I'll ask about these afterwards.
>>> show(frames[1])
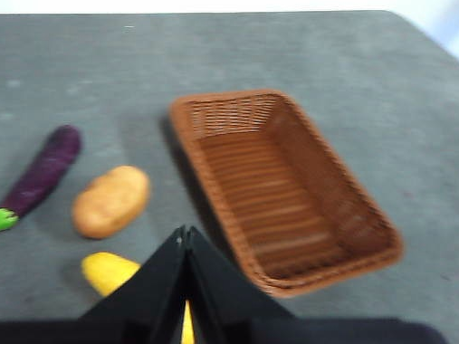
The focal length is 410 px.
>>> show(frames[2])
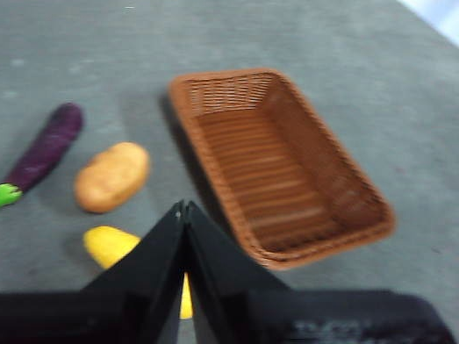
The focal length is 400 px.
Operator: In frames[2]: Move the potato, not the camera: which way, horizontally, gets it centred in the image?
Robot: right
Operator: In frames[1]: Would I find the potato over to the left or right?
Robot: left
